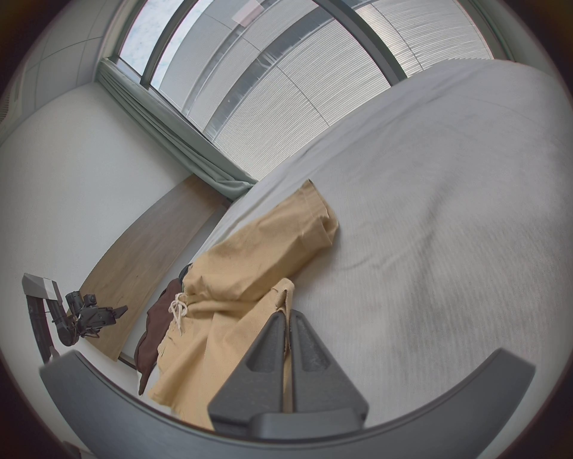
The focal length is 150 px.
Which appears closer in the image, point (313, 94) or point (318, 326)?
point (318, 326)

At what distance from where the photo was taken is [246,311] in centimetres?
15.2

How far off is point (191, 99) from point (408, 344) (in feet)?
5.583

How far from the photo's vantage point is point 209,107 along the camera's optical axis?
38.28 inches

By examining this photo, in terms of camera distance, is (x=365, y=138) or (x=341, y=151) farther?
(x=341, y=151)

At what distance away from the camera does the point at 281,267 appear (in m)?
0.141

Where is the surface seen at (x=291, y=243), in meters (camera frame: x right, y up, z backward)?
(0.005, -0.013, -0.143)

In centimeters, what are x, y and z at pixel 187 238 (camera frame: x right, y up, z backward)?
(-72.4, -6.2, -100.8)

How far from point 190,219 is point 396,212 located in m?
1.274

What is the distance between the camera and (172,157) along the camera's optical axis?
44.71 inches

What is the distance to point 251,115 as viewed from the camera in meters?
0.959

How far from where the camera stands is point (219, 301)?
0.192m

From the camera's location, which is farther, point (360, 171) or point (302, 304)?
point (360, 171)

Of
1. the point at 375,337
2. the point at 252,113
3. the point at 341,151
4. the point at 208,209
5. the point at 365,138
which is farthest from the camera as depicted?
the point at 208,209

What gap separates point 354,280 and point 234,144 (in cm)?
133.3

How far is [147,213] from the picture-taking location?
85.4 centimetres

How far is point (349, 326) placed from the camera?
3.44 inches

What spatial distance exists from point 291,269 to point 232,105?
1306 mm

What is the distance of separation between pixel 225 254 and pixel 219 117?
1224 mm

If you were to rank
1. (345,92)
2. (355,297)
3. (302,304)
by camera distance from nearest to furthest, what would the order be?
1. (355,297)
2. (302,304)
3. (345,92)

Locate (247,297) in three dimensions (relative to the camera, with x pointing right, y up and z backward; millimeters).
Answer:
(-40, -69, -148)

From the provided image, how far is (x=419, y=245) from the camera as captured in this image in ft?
0.282

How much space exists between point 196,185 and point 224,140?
455mm
